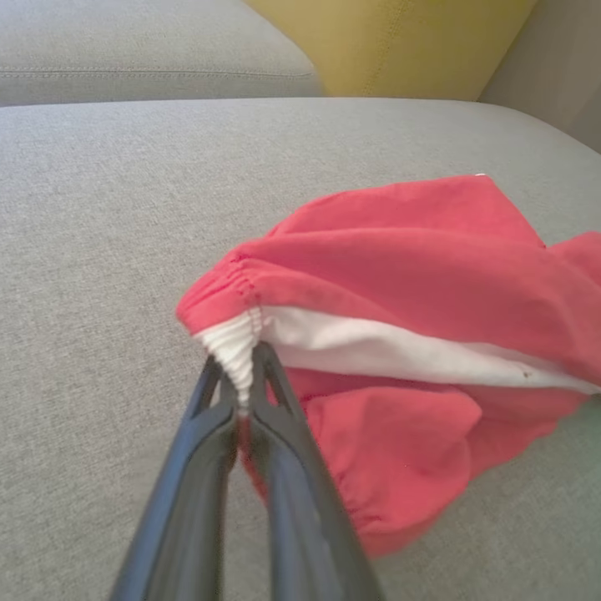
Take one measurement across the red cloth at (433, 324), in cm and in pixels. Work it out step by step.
Actual size ≈ 15.8 cm
Endpoints: (354, 190), (512, 458)
Size in the image = sqrt((512 - 354)^2 + (458 - 190)^2) = 311 px
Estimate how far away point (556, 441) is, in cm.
21.2
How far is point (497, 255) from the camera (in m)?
0.14
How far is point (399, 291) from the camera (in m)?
0.12
